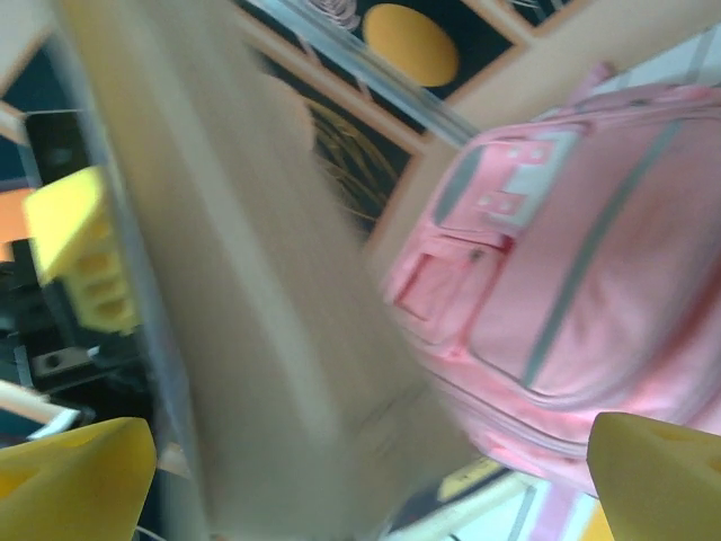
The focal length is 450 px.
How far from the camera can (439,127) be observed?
0.88 m

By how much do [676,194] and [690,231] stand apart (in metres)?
0.03

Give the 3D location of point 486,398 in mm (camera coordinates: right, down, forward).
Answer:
(95, 93, 335)

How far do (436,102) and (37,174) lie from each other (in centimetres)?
77.4

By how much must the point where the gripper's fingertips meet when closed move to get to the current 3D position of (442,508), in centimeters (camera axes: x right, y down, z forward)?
(8.0, 19.8, 34.7)

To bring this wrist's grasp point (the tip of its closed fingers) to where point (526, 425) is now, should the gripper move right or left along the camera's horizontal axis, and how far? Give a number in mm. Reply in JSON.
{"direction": "right", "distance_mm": 110}

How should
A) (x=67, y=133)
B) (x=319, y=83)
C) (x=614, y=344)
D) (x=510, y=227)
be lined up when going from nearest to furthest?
1. (x=67, y=133)
2. (x=614, y=344)
3. (x=510, y=227)
4. (x=319, y=83)

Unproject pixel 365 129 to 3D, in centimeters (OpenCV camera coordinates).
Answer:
(1.0, -27.8, 84.6)

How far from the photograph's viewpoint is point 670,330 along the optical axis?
0.783 feet

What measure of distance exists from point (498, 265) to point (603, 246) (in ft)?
0.34

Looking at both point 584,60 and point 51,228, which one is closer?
point 51,228

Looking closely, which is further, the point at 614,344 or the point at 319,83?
the point at 319,83

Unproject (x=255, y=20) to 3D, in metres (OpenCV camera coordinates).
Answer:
(-0.188, -0.455, 0.790)

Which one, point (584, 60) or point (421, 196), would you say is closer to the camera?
point (584, 60)

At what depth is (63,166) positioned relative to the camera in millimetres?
209

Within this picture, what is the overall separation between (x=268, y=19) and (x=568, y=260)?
73.2cm

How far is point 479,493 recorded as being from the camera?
411 millimetres

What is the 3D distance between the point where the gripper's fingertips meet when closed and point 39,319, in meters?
0.17

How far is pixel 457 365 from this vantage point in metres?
0.37

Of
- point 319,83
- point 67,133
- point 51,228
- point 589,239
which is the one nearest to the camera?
point 51,228

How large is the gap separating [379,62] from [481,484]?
725 millimetres

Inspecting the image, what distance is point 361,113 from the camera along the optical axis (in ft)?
2.77

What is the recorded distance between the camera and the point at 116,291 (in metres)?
0.16

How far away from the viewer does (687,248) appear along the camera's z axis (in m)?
0.24

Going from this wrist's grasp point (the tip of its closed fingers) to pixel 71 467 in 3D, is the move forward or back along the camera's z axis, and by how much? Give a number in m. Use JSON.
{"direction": "back", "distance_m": 0.023}

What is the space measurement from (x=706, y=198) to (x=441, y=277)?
0.24m

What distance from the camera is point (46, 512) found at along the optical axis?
0.06 metres
